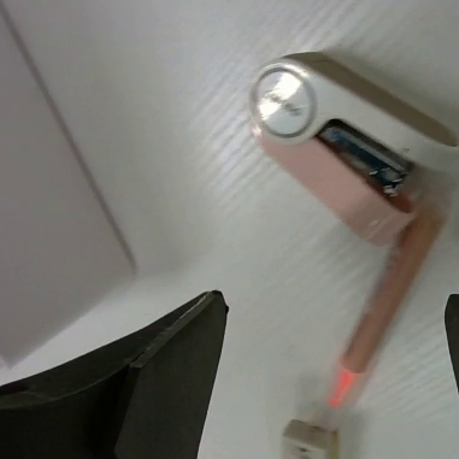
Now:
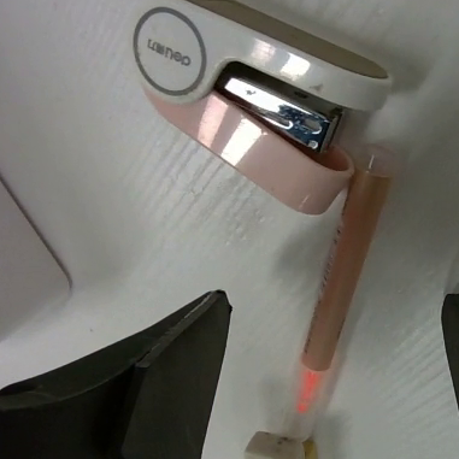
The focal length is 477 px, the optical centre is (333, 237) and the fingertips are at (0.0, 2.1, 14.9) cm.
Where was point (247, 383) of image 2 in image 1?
[286, 376]
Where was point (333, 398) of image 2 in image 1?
[361, 396]
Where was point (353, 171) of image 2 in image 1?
[416, 214]
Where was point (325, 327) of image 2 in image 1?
[367, 337]
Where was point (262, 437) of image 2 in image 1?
[296, 425]
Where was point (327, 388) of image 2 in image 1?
[358, 388]
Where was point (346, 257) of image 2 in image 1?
[397, 282]
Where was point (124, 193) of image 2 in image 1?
[200, 200]
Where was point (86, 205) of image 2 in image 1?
[162, 205]
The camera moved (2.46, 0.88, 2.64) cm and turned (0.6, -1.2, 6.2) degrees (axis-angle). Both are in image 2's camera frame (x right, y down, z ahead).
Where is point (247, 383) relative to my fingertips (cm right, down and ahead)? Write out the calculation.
Same point in image 1: (286, 376)
Lens distortion: small
With the camera's turn undone = (286, 376) rotated by (-0.6, 1.2, -6.2) degrees = (311, 385)
Shift in x = 311 - 247 = 64 px
Pixels from centre = 311 - 333 = -22 px
Depth = (focal length · move right - pixels from centre · move ahead) / shift = (477 · 2.46 - (-22) · 2.64) / 64 = (1173.42 - (-58.08)) / 64 = 1231.5 / 64 = 19.2 cm
Right of the camera = (x - centre x) · depth / focal length = (247 - 333) · 19.2 / 477 = -3.5 cm
Down from the camera = (y - centre y) · depth / focal length = (383 - 237) · 19.2 / 477 = 5.9 cm
Offset = (right, down, depth) - fingertips = (-3.5, 5.9, 19.2) - (0.0, 2.1, 14.9) = (-3.5, 3.8, 4.3) cm
Would the fingertips close on that exact spot? no
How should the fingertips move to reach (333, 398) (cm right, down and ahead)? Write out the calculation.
Same point in image 1: (361, 396)
Lens distortion: small
With the camera's turn undone = (361, 396) rotated by (-0.6, 1.2, -6.2) degrees = (389, 397)
Shift in x = 389 - 333 = 56 px
Pixels from centre = 389 - 333 = 56 px
Depth = (focal length · move right - pixels from centre · move ahead) / shift = (477 · 2.46 - 56 · 2.64) / 56 = (1173.42 - 147.84) / 56 = 1025.58 / 56 = 18.3 cm
Right of the camera = (x - centre x) · depth / focal length = (333 - 333) · 18.3 / 477 = 0.0 cm
Down from the camera = (y - centre y) · depth / focal length = (398 - 237) · 18.3 / 477 = 6.2 cm
Offset = (right, down, depth) - fingertips = (0.0, 6.2, 18.3) - (0.0, 2.1, 14.9) = (0.0, 4.1, 3.4) cm
Would the fingertips close on that exact spot? no
